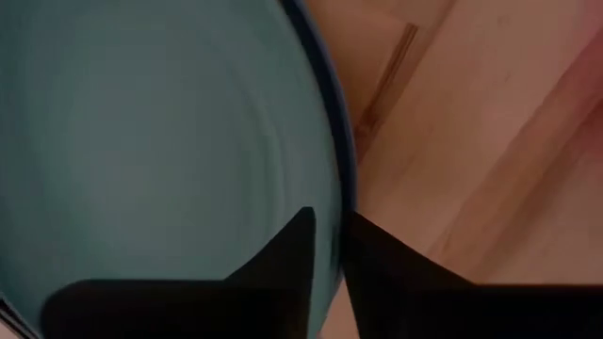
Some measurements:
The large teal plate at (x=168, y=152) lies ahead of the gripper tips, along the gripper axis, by 59 millimeters.
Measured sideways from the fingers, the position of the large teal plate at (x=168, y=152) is 83 millimeters left.
